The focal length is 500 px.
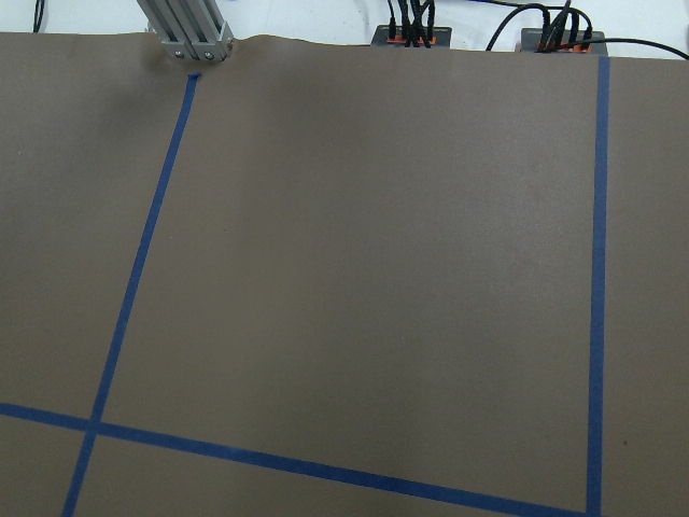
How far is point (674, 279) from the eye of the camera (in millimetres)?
394

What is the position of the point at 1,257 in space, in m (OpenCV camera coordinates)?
(-0.333, 0.001, 0.480)

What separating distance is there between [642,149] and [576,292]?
0.147 metres

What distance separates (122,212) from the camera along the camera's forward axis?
1.572ft

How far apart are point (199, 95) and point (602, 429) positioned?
0.473 m

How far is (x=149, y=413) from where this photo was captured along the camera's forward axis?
41.3 centimetres

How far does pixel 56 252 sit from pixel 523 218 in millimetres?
433

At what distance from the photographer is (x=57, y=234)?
481mm

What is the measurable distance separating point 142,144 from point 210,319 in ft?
0.660

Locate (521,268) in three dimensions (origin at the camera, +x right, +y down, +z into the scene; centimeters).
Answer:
(14.7, 1.0, 41.3)

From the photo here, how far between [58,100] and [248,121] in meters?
0.219

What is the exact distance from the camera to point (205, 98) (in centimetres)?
51.1

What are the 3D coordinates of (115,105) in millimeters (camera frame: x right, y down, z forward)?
(-241, -160, 523)

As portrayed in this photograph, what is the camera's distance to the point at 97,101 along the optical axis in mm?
527

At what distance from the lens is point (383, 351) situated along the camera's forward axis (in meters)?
0.405

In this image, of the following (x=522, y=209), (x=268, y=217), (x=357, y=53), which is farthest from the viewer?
(x=357, y=53)

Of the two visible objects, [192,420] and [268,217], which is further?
[268,217]

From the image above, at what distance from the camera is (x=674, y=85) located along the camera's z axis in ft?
1.473

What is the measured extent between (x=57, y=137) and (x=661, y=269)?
584 mm

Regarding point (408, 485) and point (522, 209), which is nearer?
point (408, 485)

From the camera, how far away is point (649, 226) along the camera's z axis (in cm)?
41.1

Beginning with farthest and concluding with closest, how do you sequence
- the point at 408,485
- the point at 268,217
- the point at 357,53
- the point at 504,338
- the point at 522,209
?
1. the point at 357,53
2. the point at 268,217
3. the point at 522,209
4. the point at 504,338
5. the point at 408,485

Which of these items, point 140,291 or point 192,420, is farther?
point 140,291
